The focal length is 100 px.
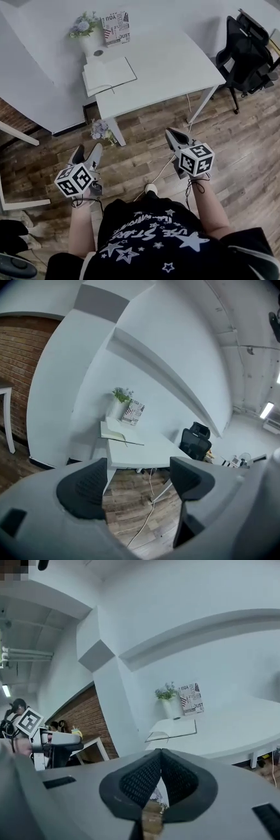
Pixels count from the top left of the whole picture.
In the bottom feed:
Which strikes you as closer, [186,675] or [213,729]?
[213,729]

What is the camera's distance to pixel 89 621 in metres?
0.859

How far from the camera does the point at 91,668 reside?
106.5cm

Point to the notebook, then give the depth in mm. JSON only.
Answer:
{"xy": [172, 727], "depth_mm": 586}

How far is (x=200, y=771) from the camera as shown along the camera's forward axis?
0.176 ft

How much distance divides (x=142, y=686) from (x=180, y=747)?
0.753 metres

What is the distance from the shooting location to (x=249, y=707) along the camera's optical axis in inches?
14.70

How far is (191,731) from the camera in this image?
0.442 m

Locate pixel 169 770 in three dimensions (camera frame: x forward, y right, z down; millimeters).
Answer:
(84, 27, 73)

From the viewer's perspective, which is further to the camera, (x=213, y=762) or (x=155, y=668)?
(x=155, y=668)

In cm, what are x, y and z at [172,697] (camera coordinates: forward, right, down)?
(85.9, 29.7, -2.1)

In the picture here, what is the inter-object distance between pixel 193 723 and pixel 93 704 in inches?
56.58

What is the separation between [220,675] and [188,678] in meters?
0.281

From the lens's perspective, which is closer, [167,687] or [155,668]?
[167,687]

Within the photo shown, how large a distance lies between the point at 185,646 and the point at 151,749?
0.859m

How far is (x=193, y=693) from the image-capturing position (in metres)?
0.720

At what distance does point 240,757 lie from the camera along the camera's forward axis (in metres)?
0.192

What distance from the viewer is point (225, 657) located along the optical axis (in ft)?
1.916
